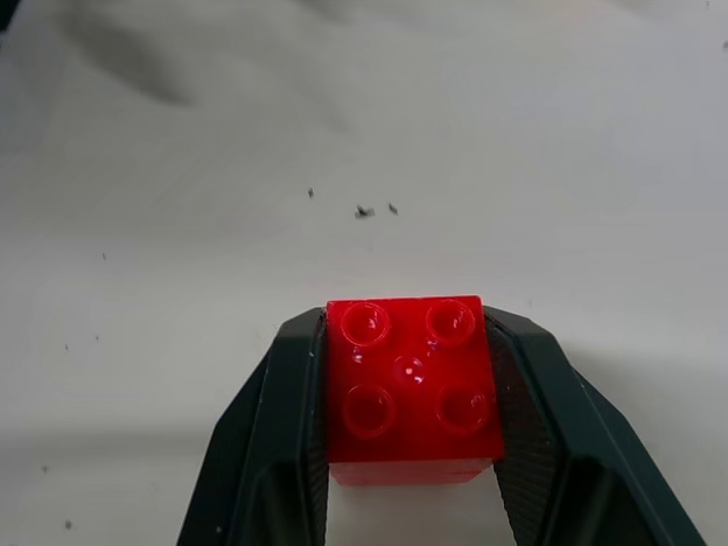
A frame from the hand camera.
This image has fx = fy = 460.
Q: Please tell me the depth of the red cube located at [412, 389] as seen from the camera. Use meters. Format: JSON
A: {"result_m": 0.080}
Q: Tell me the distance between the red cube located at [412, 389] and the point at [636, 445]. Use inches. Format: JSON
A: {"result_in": 1.3}
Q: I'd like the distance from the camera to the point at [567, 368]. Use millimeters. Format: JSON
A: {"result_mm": 70}
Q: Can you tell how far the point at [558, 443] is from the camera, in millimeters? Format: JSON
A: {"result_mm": 61}
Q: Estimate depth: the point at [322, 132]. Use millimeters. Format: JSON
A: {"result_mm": 163}
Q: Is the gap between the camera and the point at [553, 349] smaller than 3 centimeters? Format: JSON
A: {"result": false}
